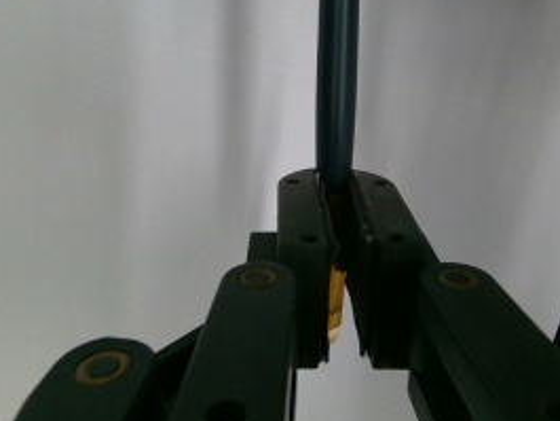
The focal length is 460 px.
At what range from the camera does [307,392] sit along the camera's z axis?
17.9 centimetres

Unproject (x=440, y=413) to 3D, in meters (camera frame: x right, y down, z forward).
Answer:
(0.025, 0.031, 0.069)

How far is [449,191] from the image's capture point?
16.1 centimetres

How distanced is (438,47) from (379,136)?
34mm

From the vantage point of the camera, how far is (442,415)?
69 mm

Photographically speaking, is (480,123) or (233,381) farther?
(480,123)

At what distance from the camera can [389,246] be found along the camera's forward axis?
0.08 m

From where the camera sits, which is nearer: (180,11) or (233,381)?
(233,381)

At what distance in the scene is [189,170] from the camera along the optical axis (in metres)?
0.15

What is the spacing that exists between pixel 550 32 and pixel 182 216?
137mm

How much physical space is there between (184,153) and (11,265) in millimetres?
66

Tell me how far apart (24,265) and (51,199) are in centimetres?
2.4

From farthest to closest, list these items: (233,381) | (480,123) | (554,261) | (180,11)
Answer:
(554,261)
(480,123)
(180,11)
(233,381)

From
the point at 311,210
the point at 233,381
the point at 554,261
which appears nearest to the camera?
the point at 233,381

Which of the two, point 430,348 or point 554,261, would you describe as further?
point 554,261

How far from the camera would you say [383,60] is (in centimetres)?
14.4

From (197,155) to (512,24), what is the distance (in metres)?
0.11

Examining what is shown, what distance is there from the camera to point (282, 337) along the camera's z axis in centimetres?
6.1

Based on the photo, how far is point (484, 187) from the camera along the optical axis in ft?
0.53

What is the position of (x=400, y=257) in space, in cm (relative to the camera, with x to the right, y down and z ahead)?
(2.1, 0.8, 7.8)

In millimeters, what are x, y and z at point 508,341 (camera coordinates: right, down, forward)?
(30, 17, 58)

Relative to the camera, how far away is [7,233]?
147 mm

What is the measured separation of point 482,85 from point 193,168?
3.93 inches
